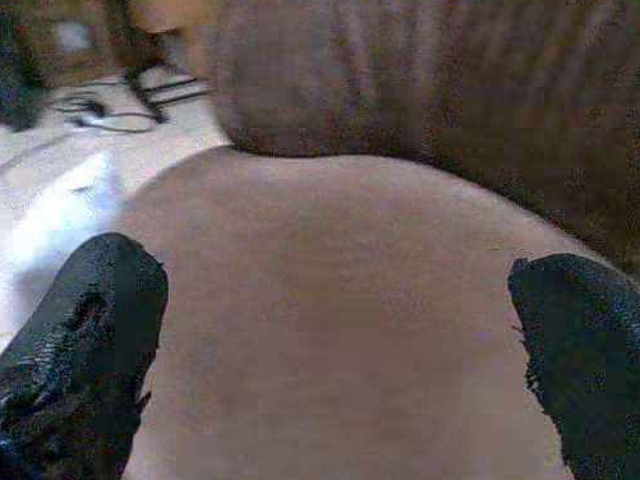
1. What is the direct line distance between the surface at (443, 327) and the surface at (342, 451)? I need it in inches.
5.7in.
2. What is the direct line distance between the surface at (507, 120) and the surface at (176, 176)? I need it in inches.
16.6in.
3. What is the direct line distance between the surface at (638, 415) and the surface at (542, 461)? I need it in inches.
13.2in.
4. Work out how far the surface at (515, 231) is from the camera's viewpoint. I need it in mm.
584mm.
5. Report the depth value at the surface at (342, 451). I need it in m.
0.358m.
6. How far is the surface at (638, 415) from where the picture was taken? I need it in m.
0.072m.
